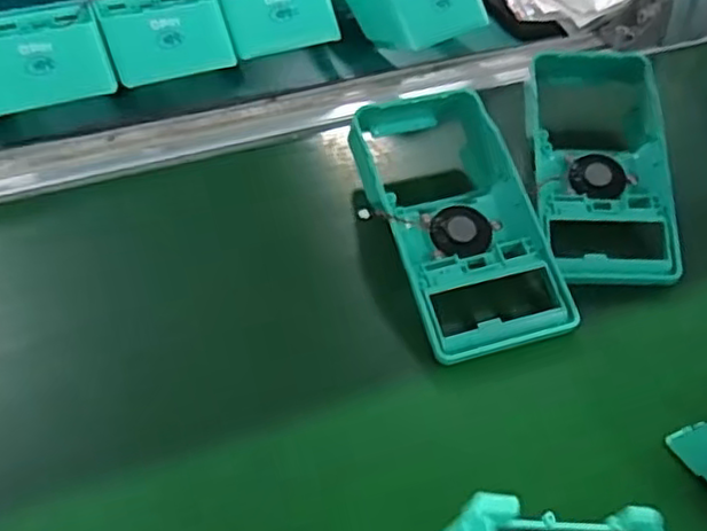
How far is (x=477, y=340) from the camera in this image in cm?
36.4

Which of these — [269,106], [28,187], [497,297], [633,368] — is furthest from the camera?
[269,106]

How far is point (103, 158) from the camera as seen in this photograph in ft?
1.66

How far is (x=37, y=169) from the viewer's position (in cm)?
50.5

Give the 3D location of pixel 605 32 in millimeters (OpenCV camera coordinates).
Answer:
(213, -194, 597)

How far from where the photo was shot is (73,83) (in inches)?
20.07

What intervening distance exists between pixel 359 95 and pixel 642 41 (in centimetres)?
23.7

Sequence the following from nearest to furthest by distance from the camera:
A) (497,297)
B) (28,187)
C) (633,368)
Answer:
(633,368)
(497,297)
(28,187)

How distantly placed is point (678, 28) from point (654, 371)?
344mm

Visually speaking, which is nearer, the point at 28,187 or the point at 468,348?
the point at 468,348

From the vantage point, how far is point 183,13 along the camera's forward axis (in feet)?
1.74

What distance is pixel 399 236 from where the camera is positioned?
1.293ft

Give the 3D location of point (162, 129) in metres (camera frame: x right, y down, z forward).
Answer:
(-0.128, -0.092, 0.528)

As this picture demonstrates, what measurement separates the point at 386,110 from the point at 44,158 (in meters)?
0.23

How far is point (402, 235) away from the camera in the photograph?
15.57 inches

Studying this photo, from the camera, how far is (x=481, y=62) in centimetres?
57.2

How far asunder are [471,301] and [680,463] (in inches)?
5.64

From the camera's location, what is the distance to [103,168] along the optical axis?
0.51 metres

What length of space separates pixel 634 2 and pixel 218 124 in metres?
0.35

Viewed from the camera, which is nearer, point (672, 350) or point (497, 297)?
point (672, 350)

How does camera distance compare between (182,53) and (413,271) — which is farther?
(182,53)

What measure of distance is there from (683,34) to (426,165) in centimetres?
26.0

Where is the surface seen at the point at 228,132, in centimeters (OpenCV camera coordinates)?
(-8.4, -9.2, 53.1)
